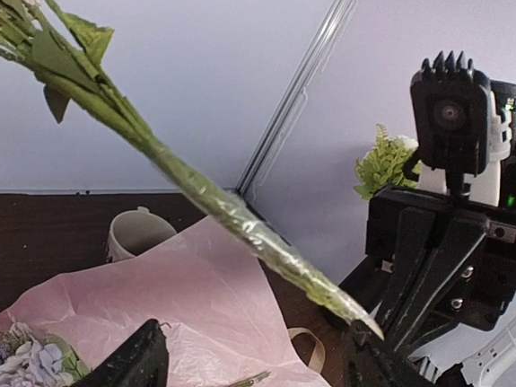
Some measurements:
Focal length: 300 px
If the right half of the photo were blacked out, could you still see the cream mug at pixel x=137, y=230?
yes
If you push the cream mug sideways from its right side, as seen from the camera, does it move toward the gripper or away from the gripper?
away from the gripper
